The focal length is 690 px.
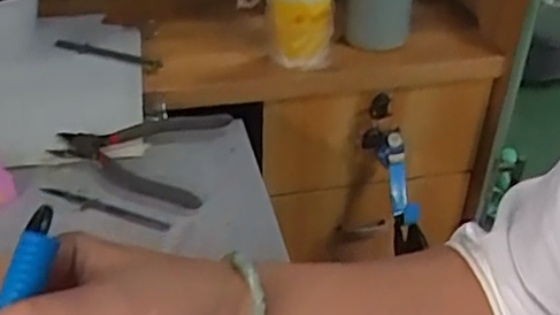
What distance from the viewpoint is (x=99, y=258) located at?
305mm

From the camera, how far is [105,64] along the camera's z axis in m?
0.89

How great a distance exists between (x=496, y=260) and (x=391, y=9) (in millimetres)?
485

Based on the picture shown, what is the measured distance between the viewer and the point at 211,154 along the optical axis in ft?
2.26

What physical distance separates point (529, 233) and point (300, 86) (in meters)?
0.47

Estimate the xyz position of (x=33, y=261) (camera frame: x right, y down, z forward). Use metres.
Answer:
(-0.103, 0.044, 0.286)

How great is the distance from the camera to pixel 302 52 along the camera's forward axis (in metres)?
0.80

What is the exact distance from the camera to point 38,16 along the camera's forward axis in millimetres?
954

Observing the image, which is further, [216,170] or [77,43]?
[77,43]

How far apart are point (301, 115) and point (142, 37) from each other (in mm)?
231

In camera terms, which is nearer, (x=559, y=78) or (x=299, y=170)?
(x=299, y=170)

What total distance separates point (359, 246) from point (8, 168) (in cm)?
54.6

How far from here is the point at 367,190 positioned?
942 millimetres

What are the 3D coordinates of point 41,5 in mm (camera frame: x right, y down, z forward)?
(-327, -209, 943)

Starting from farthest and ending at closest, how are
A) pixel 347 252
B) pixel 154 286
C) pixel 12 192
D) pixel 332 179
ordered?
pixel 347 252
pixel 332 179
pixel 12 192
pixel 154 286

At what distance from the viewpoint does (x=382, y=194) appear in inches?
37.58

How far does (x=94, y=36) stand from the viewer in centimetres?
88.9

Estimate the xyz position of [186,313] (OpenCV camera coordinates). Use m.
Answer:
(-0.042, 0.069, 0.306)

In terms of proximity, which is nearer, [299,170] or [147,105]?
[147,105]

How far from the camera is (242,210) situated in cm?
61.8

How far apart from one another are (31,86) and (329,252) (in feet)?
1.56

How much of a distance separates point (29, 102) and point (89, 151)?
0.710 feet

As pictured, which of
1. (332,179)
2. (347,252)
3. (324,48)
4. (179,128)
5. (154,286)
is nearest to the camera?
(154,286)
